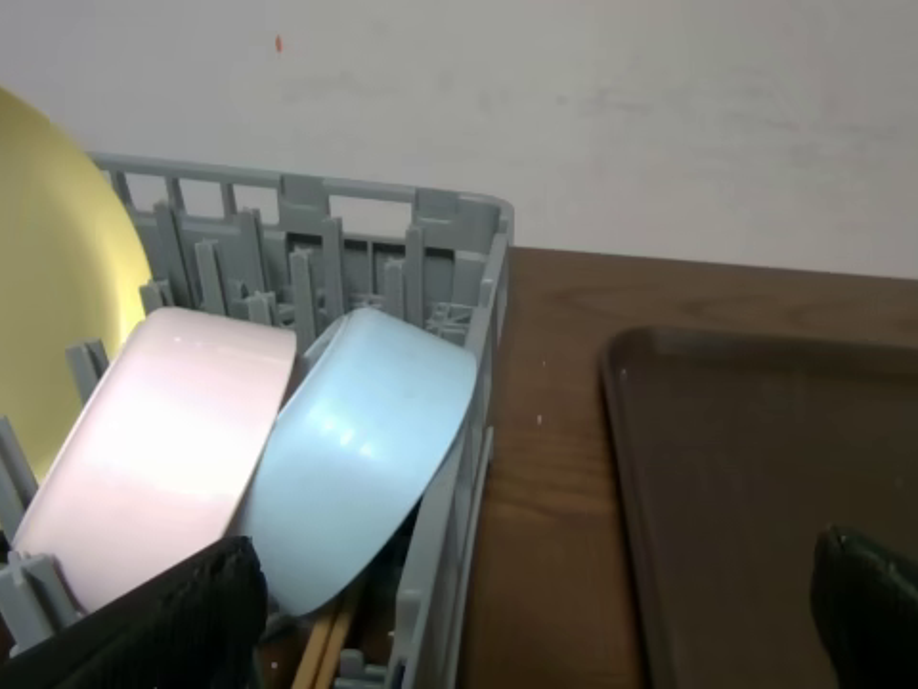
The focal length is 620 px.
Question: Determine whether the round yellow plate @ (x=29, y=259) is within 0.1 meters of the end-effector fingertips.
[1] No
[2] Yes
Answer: [1]

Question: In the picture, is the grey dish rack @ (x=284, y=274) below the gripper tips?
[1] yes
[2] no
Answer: [2]

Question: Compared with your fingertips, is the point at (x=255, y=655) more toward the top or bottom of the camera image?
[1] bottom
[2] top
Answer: [1]

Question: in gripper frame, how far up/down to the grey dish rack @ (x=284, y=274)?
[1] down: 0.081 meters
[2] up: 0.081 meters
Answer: [1]

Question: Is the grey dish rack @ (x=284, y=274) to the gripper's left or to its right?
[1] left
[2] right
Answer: [1]

